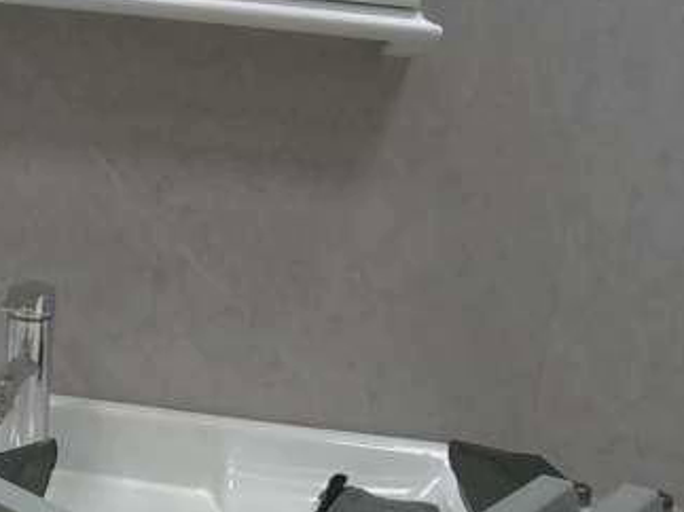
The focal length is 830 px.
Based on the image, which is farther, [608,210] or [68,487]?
[608,210]

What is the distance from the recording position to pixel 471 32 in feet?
2.632

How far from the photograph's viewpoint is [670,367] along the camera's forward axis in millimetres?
864

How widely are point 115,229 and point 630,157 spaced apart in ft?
1.635

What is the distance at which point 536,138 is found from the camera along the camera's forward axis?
0.822 m

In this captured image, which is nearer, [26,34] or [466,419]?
[26,34]

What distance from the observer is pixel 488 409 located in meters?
0.852

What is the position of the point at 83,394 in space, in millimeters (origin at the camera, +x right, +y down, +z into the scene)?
(-262, 141, 808)

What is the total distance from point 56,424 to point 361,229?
35.6cm

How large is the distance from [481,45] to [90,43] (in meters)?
0.371

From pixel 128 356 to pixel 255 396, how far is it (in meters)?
0.134

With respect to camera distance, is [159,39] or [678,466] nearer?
[159,39]

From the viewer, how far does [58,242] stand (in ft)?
2.585

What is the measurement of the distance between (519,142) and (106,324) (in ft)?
1.438

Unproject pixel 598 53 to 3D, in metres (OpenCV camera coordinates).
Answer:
(0.236, -0.189, 0.817)

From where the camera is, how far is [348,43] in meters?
0.792

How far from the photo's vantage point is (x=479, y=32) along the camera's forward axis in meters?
0.803

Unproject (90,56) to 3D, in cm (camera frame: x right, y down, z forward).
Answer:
(-24.2, -19.3, 76.9)

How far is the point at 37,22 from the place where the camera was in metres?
0.759

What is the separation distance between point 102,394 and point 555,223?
18.77 inches

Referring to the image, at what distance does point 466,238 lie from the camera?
0.828 meters
